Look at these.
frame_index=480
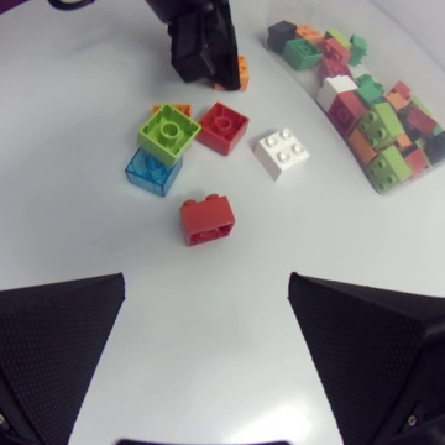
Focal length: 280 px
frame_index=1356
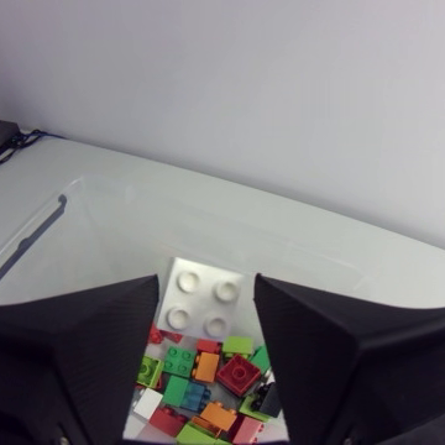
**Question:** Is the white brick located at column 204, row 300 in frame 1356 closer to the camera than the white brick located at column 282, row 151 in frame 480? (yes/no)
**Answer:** yes

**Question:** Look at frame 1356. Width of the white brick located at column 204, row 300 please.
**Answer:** around 3.3 centimeters

